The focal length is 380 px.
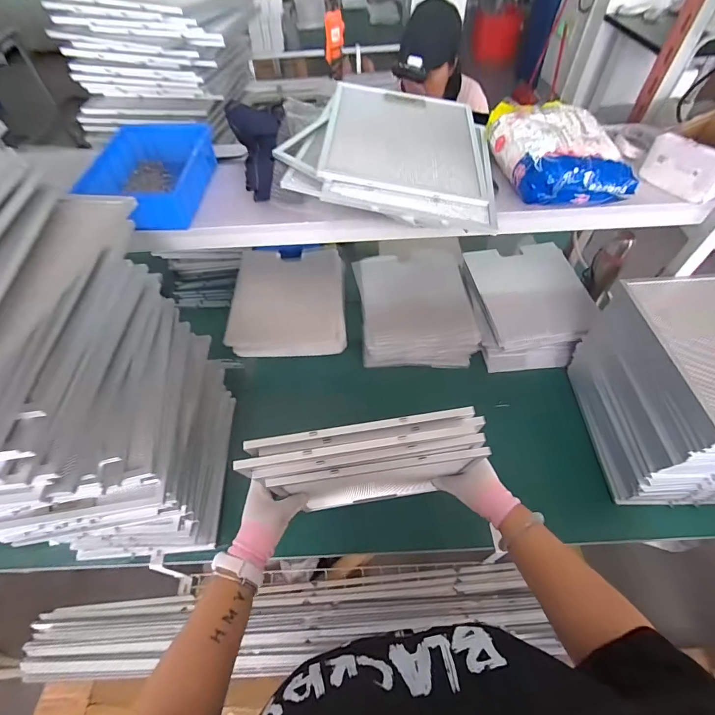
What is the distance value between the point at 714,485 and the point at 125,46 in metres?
1.441

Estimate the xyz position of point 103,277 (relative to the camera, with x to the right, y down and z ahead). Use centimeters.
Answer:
(-34.5, -10.9, 52.1)

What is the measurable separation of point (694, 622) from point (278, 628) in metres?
1.360

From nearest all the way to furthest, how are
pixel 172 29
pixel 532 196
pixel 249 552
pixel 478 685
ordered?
pixel 478 685 < pixel 249 552 < pixel 532 196 < pixel 172 29

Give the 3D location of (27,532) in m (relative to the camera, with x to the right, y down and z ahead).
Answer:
(-0.458, 0.242, 0.531)

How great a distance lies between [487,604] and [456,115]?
40.52 inches

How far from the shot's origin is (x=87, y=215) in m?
0.490

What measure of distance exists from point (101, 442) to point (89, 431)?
2.3 cm

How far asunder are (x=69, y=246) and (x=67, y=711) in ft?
3.472

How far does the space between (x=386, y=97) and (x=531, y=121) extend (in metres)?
0.286

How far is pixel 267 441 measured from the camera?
1.528 feet

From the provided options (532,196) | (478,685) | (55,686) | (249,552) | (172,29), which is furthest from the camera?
(55,686)

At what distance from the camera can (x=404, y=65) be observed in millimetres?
1073

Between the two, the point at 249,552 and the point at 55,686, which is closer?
the point at 249,552

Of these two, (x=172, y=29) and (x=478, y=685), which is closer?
(x=478, y=685)

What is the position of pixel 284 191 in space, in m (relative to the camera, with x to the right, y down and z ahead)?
(-0.118, -0.269, 0.619)

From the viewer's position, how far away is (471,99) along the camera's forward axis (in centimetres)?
130.6

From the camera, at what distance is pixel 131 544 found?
0.764 m

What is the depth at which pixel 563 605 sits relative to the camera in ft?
1.511

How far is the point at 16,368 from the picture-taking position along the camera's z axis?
0.390 meters

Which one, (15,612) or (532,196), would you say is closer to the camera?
(532,196)

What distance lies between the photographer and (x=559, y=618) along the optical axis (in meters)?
0.459

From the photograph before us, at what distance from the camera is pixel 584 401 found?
0.902 metres
